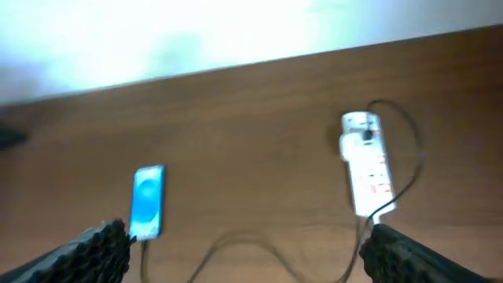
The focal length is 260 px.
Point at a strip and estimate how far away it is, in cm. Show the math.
Location: (366, 160)
Endpoints: (355, 111), (374, 210)
Size in pixels = sqrt((374 - 355)**2 + (210 - 111)**2) = 101 px
Real size ~ 20.0 cm
Distance = focal length * real size / size in pixels = 260 * 20.0 / 101 = 51.5 cm
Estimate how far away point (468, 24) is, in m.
0.572
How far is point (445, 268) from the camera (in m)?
0.061
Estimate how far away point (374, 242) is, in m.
0.091
